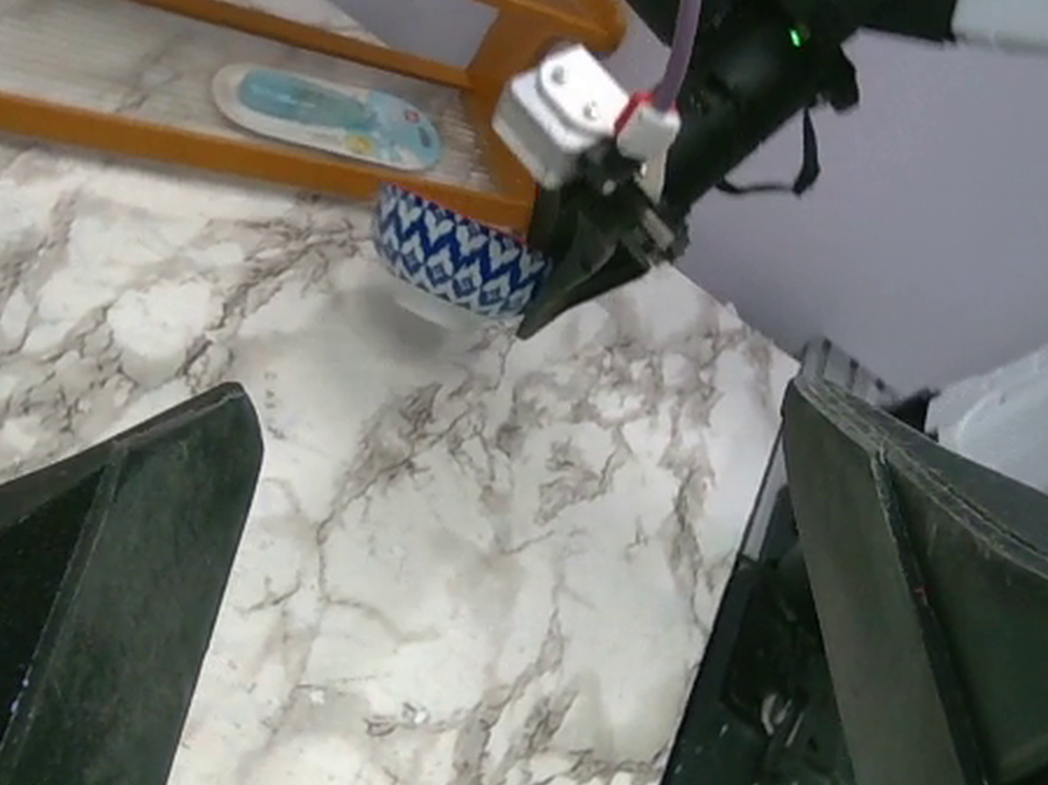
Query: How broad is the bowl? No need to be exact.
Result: 8 cm
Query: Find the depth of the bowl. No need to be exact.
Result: 45 cm
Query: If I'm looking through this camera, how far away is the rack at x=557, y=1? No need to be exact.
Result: 66 cm
